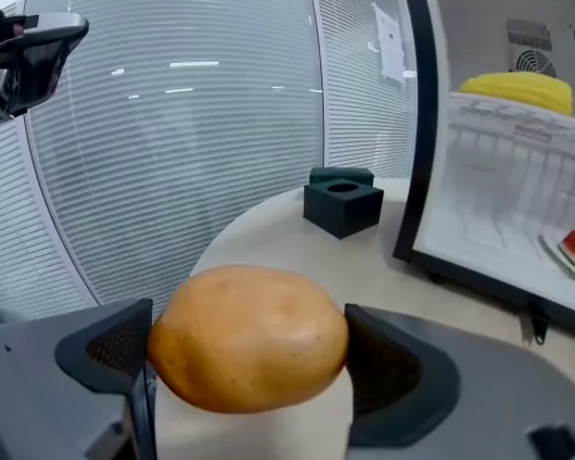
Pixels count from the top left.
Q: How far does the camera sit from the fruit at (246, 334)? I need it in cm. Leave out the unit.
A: 5.3
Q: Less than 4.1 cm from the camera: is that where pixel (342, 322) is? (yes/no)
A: No.
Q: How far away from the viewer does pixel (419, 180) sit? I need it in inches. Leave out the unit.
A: 7.7
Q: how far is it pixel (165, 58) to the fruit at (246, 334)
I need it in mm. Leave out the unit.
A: 700
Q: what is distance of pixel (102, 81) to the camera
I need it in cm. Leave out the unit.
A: 27.8
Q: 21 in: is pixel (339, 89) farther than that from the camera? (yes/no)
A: Yes.
